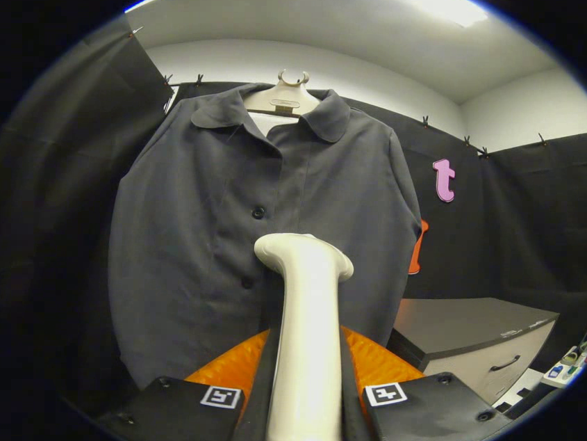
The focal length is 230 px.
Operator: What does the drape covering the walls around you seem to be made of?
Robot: It seems to be made of black fabric.
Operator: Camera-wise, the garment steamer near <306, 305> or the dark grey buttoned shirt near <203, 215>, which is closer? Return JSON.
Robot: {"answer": "garment steamer"}
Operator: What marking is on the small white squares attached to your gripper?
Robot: Black-and-white square marker patterns
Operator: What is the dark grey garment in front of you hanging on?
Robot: It is hanging on a light-coloured hanger.
